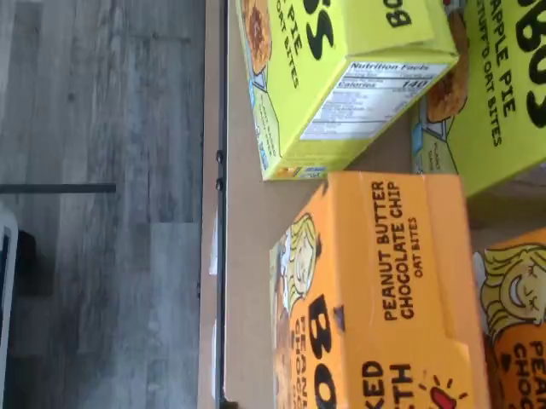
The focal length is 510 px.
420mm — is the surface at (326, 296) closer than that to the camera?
yes
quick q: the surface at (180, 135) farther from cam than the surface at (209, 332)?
yes
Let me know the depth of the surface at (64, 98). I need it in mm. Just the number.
1078
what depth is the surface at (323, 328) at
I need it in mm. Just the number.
178
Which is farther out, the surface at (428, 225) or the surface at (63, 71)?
surface at (63, 71)
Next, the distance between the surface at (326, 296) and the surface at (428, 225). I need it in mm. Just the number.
43
